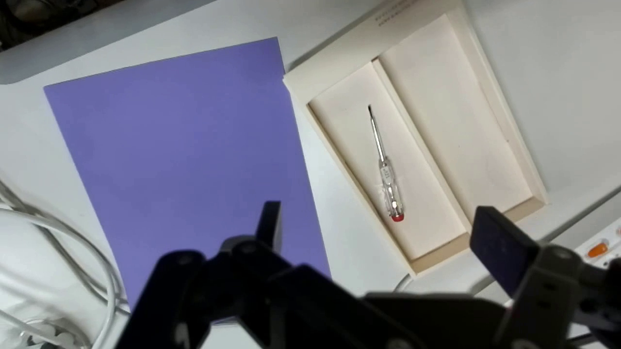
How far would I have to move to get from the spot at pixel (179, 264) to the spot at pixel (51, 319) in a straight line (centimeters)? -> The distance is about 50.5 cm.
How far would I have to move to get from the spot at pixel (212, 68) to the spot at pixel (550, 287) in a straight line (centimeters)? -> The distance is about 36.5 cm.
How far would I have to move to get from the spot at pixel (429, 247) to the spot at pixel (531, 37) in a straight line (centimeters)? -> The distance is about 26.2 cm.
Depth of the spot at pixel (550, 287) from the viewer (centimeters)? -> I'd estimate 9.1 cm.
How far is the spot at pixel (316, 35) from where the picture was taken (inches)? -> Close to 14.7 in.
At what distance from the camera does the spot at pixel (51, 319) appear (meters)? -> The camera is 0.471 m from the spot at pixel (51, 319).
